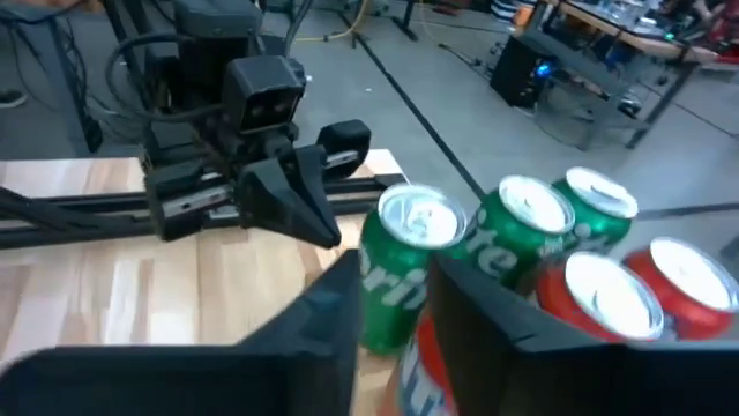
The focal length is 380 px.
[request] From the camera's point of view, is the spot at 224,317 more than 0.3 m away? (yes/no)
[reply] Yes
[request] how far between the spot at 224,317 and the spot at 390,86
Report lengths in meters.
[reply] 2.893 m
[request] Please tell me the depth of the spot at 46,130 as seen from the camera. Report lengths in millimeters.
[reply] 1766 mm
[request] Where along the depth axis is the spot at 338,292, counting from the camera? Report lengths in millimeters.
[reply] 76 mm
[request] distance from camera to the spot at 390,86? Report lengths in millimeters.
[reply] 3103 mm
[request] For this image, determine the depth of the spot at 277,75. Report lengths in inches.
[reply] 10.4 in
